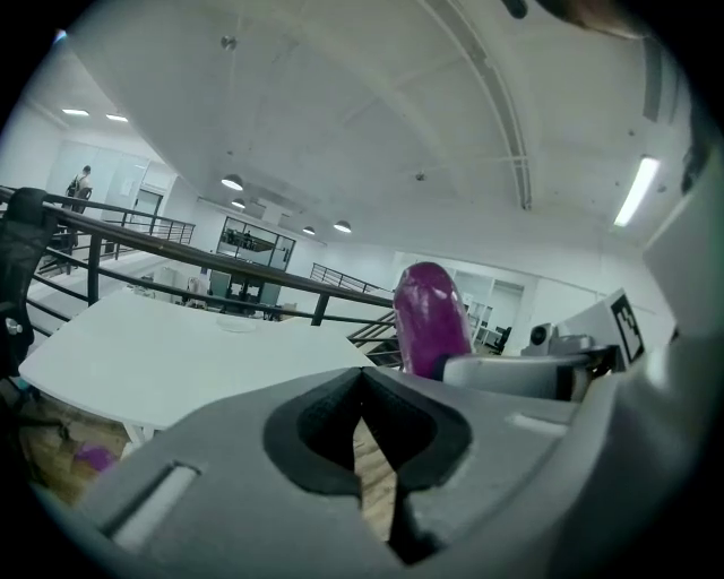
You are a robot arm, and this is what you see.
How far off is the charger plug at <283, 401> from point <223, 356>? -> charger plug not found
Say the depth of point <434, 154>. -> about 8.1 ft
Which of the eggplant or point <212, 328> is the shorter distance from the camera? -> the eggplant
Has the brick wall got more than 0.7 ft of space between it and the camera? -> brick wall not visible
